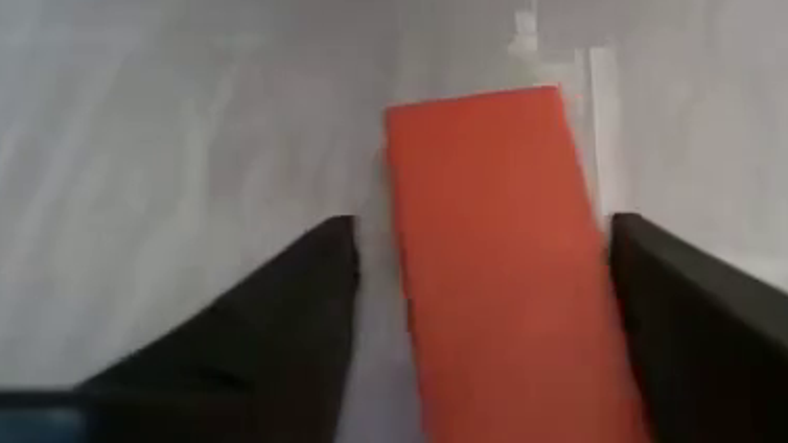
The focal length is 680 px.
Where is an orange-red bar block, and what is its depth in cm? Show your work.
Pixel: (529, 400)
Endpoints: (410, 327), (613, 297)
Size in the image = √((613 - 410)² + (327 - 297)²) = 205 px
Physical size ≈ 2.9 cm
Distance from the camera = focal length · physical size / size in the image = 680 · 2.9 / 205 = 9.6 cm
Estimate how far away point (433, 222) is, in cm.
10.0
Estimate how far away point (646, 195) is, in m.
0.110
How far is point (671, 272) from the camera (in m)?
0.084
